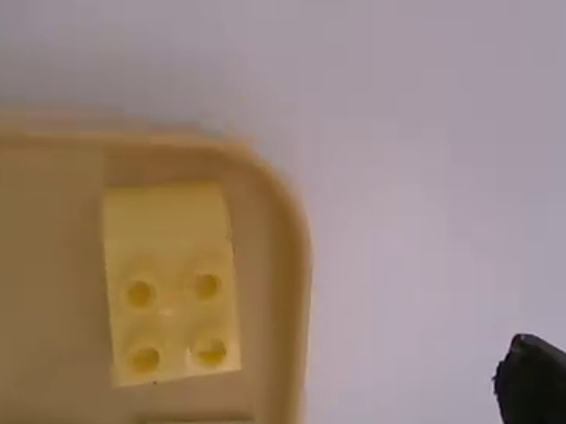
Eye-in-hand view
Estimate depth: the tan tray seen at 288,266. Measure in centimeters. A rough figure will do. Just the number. 17
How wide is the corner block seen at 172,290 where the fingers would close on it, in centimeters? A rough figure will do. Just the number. 3
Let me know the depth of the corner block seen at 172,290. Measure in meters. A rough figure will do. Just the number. 0.15
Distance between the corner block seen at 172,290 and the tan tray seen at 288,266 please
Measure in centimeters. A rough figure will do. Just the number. 4
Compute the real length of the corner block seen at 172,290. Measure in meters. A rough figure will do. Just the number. 0.05
